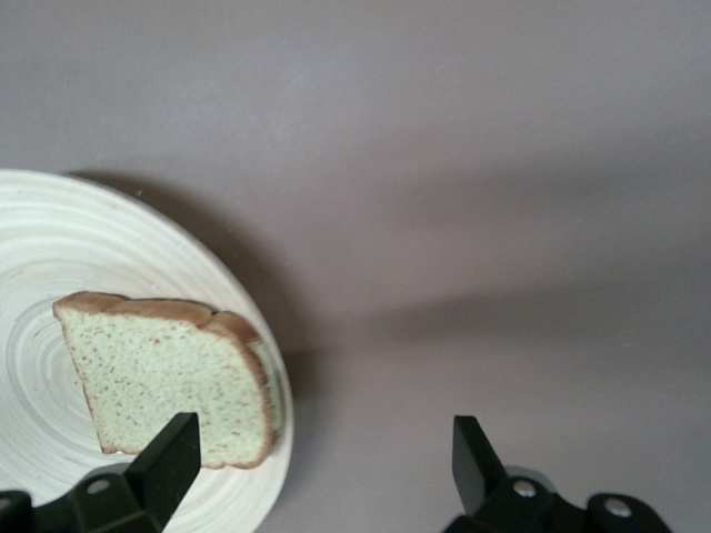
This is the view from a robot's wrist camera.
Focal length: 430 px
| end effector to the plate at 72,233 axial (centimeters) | 10 |
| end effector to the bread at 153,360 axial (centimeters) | 9 |
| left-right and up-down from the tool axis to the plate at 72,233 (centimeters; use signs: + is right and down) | -16, -7 |
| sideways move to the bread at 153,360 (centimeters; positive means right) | -11 |
